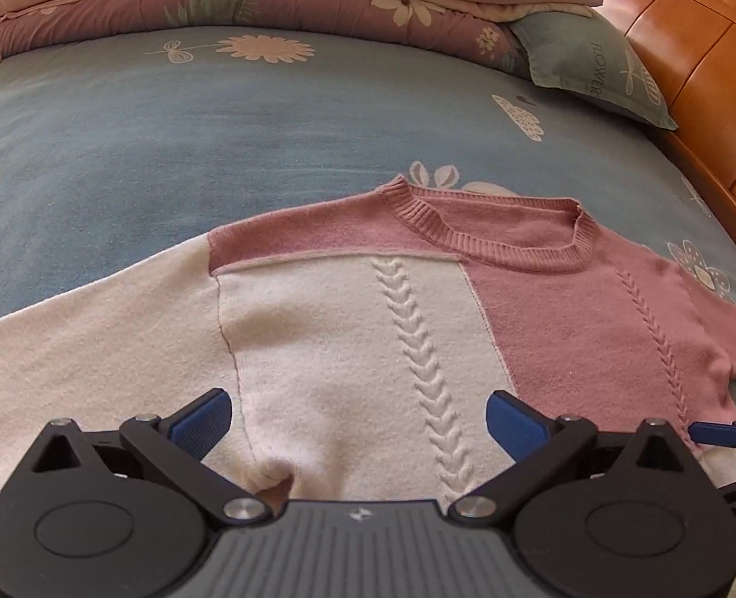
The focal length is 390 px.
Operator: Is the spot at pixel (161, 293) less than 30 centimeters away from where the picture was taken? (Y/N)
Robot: Y.
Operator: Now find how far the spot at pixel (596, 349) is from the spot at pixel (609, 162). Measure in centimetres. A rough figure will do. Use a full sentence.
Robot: The estimated distance from the spot at pixel (596, 349) to the spot at pixel (609, 162) is 43 centimeters.
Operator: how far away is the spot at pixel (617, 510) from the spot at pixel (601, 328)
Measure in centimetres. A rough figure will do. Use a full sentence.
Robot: The spot at pixel (617, 510) lies at a distance from the spot at pixel (601, 328) of about 27 centimeters.
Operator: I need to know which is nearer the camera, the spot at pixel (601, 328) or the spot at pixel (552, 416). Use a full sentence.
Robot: Weighing the spot at pixel (601, 328) against the spot at pixel (552, 416) for camera distance, the nearer is the spot at pixel (552, 416).
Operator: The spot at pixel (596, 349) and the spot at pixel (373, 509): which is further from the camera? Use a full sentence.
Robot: Between the spot at pixel (596, 349) and the spot at pixel (373, 509), the one lying at greater depth is the spot at pixel (596, 349).
